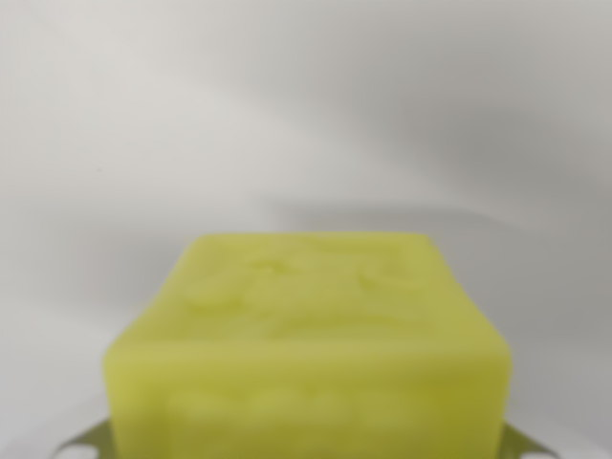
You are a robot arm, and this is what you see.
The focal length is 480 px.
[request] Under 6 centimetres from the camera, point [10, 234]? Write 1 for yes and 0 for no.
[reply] 0
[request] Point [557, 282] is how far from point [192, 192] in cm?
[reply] 12.1 centimetres.
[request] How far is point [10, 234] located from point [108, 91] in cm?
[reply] 5.6 centimetres.
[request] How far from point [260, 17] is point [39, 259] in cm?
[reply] 10.2 centimetres.
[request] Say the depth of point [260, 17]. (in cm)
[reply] 13.6 centimetres.
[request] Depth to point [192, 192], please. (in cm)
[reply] 15.0 centimetres.
